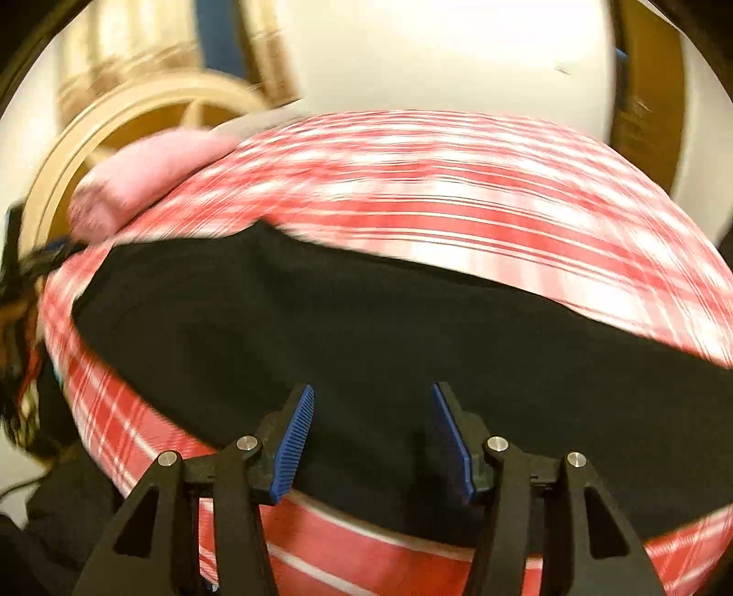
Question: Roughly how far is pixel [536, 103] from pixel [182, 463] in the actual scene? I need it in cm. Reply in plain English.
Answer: The straight-line distance between pixel [536, 103] and pixel [182, 463] is 223.8 cm.

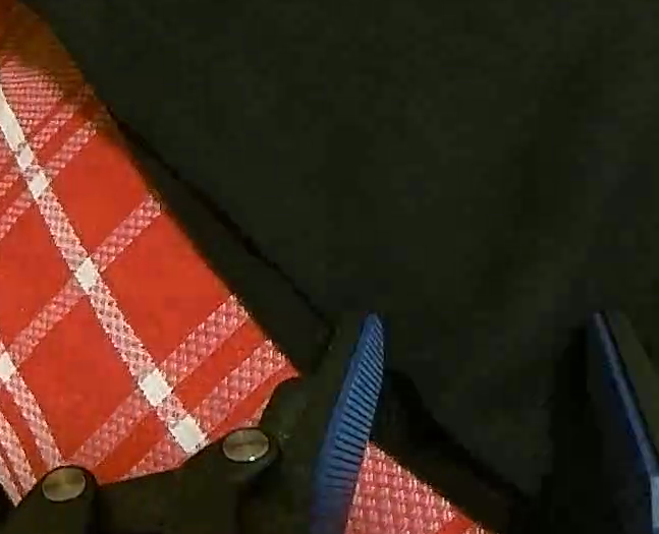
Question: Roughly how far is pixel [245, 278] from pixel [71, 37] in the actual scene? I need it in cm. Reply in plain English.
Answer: The straight-line distance between pixel [245, 278] and pixel [71, 37] is 9.7 cm.

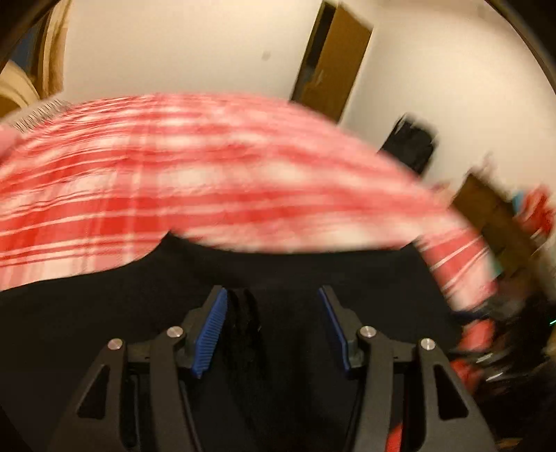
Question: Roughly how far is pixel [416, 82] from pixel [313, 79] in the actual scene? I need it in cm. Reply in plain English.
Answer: The straight-line distance between pixel [416, 82] and pixel [313, 79] is 115.9 cm.

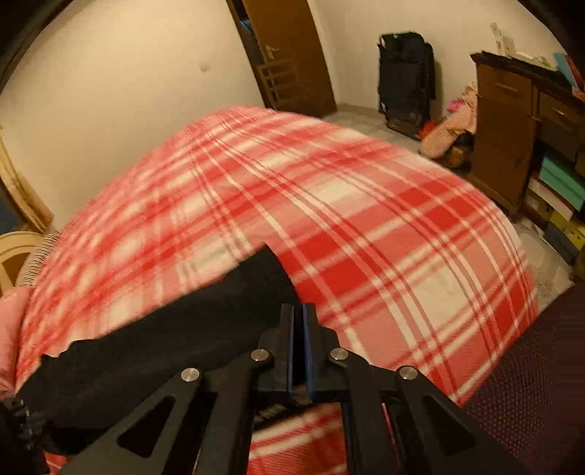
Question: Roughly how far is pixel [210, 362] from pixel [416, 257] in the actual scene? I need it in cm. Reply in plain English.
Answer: The straight-line distance between pixel [210, 362] and pixel [416, 257] is 20.4 cm.

